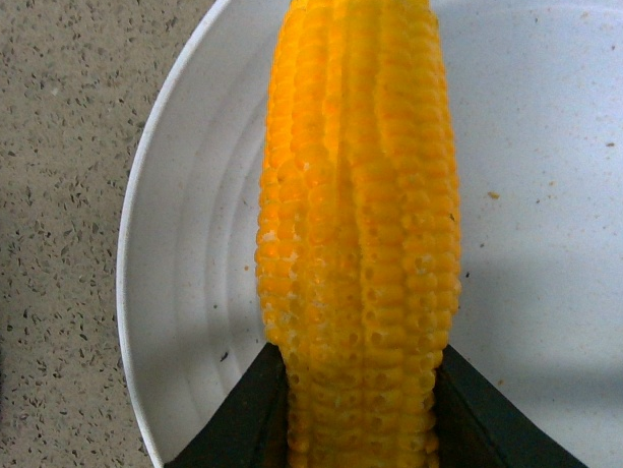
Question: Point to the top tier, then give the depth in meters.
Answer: I can't see the top tier here.

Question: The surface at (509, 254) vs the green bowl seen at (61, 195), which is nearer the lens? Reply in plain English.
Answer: I can't tell, because I don't see any green bowl.

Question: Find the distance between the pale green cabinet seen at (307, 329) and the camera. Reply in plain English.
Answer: This image doesn't seem to have a pale green cabinet in it.

